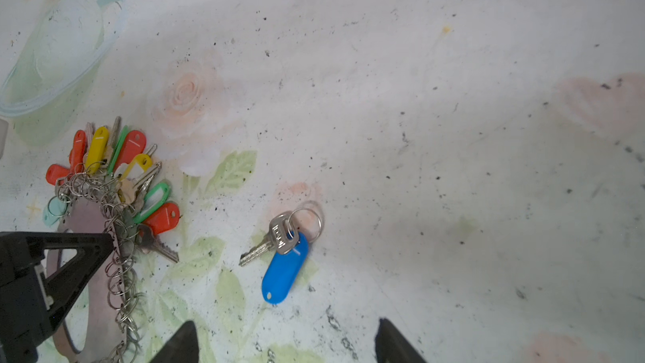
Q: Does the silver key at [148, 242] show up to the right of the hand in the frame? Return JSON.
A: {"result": false}
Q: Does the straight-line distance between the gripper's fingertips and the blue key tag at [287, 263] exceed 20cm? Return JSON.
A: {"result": false}
